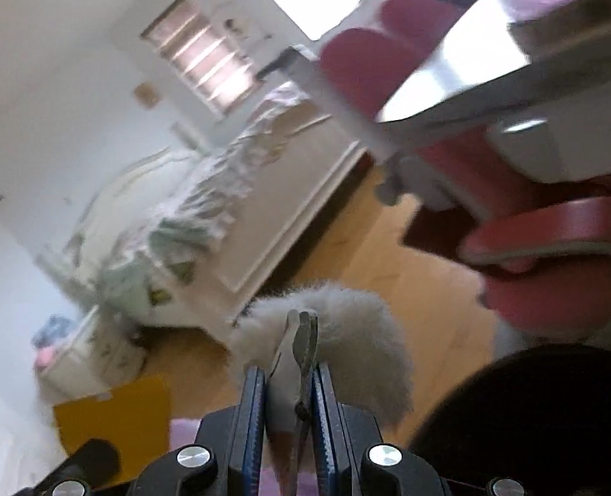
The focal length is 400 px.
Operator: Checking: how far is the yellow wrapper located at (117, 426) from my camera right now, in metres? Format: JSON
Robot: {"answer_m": 0.168}
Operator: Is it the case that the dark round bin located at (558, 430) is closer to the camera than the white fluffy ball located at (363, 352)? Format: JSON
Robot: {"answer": false}
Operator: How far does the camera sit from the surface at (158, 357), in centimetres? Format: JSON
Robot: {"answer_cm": 278.7}
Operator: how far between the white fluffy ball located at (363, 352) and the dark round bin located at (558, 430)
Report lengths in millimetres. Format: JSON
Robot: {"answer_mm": 429}
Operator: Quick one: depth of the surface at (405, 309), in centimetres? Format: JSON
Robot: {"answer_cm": 134.5}
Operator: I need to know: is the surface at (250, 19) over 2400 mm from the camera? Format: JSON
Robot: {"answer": true}
